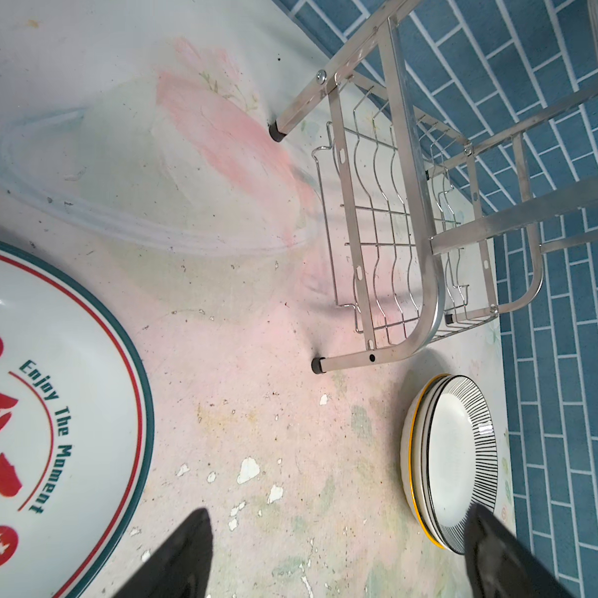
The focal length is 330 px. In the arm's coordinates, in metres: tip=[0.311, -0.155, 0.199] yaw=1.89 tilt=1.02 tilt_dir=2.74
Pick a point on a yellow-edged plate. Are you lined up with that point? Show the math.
Yellow-edged plate: at (408, 455)
Spot straight below the gripper: (143, 454)
Error right in the picture ≈ 0.270 m
Error up in the picture ≈ -0.028 m
Picture right, in the arm's axes = (cos(yaw), sin(yaw)) = (cos(1.89), sin(1.89)) = (-0.314, 0.949)
Picture up, in the arm's axes = (-sin(yaw), cos(yaw)) = (-0.949, -0.314)
Move = error right × picture right + error up × picture up = 0.270 × (-0.314, 0.949) + (-0.028) × (-0.949, -0.314) = (-0.058, 0.265) m
Target = tip + move = (0.311, -0.155) + (-0.058, 0.265) = (0.253, 0.110) m
Length of the move = √((-0.058)² + 0.265²) = 0.271 m
Lined up (within 0.02 m)? 0.271 ≥ 0.02, so no
